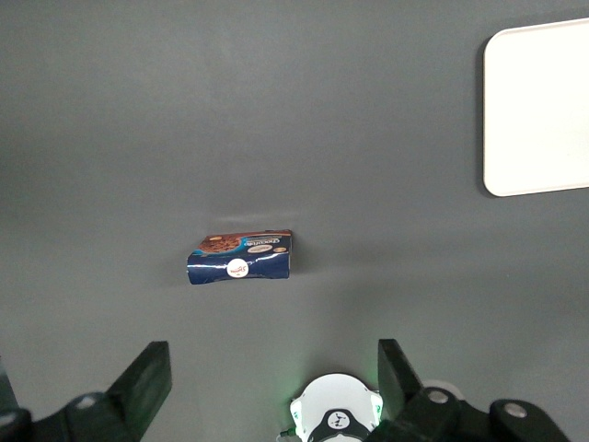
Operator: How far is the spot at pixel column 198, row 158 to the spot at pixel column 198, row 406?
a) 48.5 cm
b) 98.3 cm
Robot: a
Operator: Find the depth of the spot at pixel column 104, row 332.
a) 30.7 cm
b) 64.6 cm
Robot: b
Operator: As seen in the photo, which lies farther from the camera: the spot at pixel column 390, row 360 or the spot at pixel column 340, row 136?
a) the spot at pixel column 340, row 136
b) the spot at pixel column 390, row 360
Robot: a
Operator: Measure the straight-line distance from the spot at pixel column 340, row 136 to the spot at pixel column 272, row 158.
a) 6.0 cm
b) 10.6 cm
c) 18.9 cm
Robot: b
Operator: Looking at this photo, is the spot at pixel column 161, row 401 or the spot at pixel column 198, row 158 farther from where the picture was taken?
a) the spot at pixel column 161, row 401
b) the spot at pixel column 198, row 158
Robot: b
